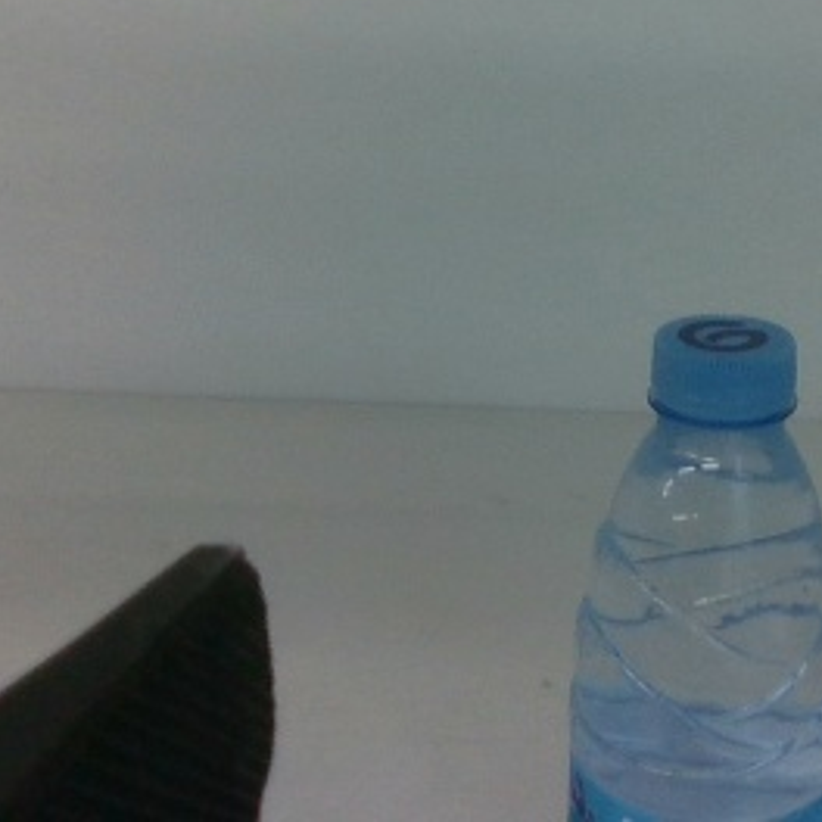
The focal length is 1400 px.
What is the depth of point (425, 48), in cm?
60.2
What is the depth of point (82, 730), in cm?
8.6
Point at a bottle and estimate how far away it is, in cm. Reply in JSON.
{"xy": [708, 695], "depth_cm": 29.7}
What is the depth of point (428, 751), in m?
0.422
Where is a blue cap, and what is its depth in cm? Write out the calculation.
Pixel: (723, 356)
Endpoints: (652, 370), (795, 370)
Size in the image = 795 − 652 = 143 px
Real size ≈ 3.1 cm
Distance = focal length × real size ÷ size in the image = 1400 × 3.1 ÷ 143 = 30.3 cm
